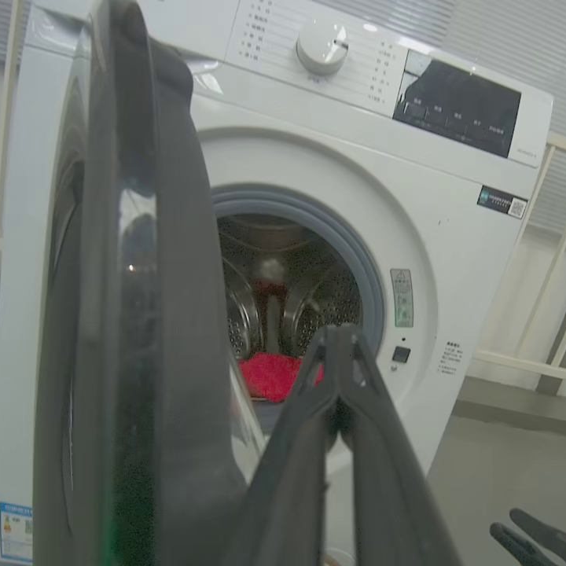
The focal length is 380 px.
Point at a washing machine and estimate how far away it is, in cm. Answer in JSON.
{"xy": [356, 142], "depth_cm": 42.6}
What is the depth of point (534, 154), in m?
0.441
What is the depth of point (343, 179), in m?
0.444
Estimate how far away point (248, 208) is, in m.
0.449
